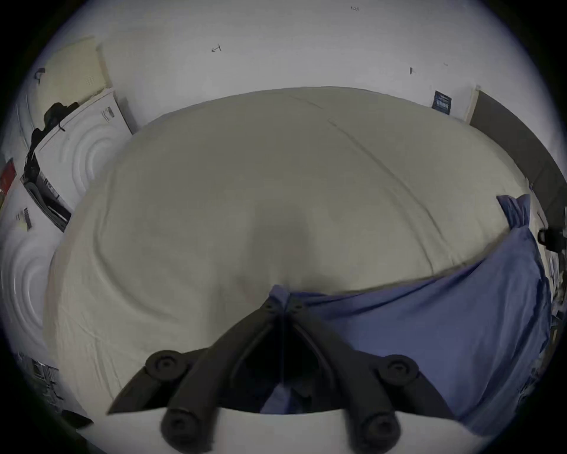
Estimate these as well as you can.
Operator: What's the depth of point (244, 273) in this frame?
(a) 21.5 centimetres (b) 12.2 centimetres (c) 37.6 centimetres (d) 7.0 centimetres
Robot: (b) 12.2 centimetres
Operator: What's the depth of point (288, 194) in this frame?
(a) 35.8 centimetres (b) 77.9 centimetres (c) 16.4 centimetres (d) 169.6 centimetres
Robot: (c) 16.4 centimetres
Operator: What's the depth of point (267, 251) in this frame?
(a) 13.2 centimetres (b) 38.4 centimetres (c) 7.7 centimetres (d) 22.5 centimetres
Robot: (a) 13.2 centimetres
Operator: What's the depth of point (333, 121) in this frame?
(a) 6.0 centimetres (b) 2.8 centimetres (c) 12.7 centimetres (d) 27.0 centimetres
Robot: (d) 27.0 centimetres
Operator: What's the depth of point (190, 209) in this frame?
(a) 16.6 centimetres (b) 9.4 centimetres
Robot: (a) 16.6 centimetres
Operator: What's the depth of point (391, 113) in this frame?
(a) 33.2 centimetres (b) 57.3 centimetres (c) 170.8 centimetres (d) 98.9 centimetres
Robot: (a) 33.2 centimetres
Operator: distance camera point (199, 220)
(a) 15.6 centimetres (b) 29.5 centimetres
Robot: (a) 15.6 centimetres
